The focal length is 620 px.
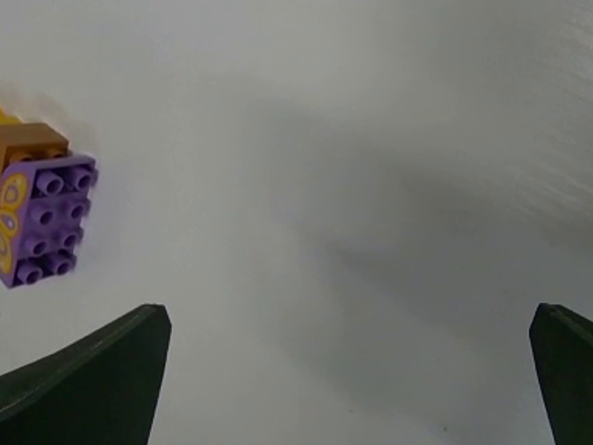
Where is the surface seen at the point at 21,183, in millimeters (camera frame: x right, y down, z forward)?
(-112, -16, 264)

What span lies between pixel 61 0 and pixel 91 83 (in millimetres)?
38

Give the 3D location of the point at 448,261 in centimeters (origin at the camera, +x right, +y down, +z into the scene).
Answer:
(5.0, 1.3, 19.7)

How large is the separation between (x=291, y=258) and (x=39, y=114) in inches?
5.84

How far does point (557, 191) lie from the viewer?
6.85 inches

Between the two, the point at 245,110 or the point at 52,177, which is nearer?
the point at 245,110

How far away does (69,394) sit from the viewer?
0.10m

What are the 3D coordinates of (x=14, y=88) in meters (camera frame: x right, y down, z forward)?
(-0.132, -0.063, 0.305)

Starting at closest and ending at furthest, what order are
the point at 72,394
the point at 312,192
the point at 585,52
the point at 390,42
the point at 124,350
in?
1. the point at 72,394
2. the point at 124,350
3. the point at 585,52
4. the point at 390,42
5. the point at 312,192

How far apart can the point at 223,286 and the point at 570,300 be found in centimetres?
13.5

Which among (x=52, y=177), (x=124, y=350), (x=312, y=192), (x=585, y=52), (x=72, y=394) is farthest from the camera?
(x=52, y=177)

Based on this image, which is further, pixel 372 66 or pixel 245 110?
pixel 245 110

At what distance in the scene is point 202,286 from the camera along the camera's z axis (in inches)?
10.25

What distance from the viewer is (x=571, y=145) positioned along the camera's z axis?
0.17 meters

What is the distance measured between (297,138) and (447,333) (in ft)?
0.28

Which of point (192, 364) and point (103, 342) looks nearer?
point (103, 342)

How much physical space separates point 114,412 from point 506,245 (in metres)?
0.12

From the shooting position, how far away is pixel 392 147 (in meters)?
0.20

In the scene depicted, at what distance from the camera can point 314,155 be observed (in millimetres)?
219

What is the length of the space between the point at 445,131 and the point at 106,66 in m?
0.15

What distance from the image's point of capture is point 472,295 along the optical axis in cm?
19.5

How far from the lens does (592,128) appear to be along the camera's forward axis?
166 mm

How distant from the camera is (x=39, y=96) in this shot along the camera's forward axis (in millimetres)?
296
